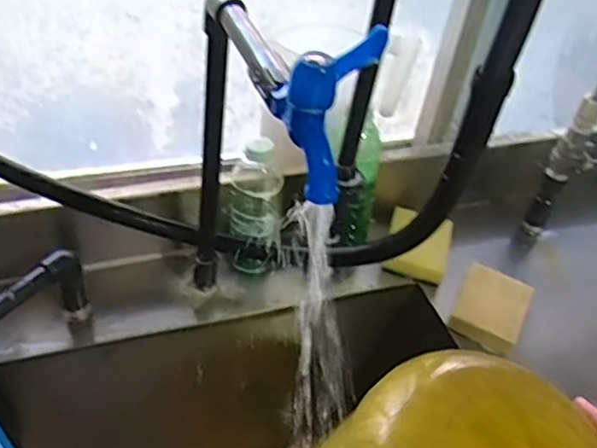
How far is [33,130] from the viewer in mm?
786

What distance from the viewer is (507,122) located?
3.398ft

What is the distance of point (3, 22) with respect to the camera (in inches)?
26.89

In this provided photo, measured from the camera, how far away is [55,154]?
0.819 metres

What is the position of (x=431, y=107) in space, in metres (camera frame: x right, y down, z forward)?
(0.191, -0.168, 0.947)

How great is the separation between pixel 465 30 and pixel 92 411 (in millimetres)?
745

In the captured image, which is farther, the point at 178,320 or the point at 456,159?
the point at 178,320

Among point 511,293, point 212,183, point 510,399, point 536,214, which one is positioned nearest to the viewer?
point 510,399

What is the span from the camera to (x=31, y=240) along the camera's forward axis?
2.495 ft

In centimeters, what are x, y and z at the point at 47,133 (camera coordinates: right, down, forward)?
(-31.8, -11.5, 79.5)

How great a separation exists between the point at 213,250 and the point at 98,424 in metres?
0.385

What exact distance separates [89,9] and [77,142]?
0.593ft

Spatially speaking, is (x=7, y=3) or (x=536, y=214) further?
(x=536, y=214)

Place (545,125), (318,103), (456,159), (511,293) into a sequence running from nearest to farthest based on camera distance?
(318,103), (456,159), (511,293), (545,125)

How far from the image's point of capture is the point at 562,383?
77.6cm

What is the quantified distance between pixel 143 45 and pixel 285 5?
0.579 ft

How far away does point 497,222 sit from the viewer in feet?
3.224

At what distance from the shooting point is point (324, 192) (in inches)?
15.67

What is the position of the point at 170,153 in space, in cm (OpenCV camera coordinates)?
(-17.5, -9.7, 87.0)

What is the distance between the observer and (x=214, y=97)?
0.585 m

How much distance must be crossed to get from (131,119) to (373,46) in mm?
496

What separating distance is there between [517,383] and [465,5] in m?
0.499
